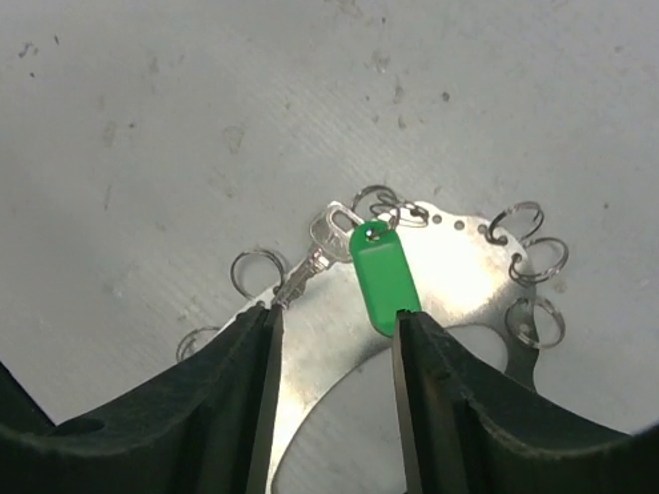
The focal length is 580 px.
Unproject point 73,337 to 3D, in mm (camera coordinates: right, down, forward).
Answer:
(-114, 40, 261)

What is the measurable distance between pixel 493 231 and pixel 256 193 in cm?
10.4

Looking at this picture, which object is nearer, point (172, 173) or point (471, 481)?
point (471, 481)

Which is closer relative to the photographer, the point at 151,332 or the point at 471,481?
the point at 471,481

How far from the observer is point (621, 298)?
0.758ft

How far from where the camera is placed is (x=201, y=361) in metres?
0.103

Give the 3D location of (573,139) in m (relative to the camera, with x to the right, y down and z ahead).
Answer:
(0.103, -0.046, 0.241)

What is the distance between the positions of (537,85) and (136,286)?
196 mm

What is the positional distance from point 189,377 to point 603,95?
0.220 m

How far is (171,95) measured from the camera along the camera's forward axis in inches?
10.53

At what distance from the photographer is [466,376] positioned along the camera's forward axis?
94mm

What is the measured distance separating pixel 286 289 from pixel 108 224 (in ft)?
0.289

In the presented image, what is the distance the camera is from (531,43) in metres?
0.248

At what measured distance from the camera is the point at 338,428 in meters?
0.241

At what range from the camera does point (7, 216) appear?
0.272 meters

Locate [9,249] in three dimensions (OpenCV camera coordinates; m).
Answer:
(-0.147, 0.001, 0.270)

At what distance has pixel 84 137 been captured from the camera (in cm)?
27.1

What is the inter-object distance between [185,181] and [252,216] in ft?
0.115

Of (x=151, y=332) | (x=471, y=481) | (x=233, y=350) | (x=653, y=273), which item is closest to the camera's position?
(x=471, y=481)

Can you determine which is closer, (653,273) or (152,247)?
(653,273)

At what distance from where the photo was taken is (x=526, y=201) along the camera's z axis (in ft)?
0.788

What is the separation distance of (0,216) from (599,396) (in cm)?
27.6

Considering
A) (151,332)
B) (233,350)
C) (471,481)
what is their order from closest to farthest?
(471,481) → (233,350) → (151,332)
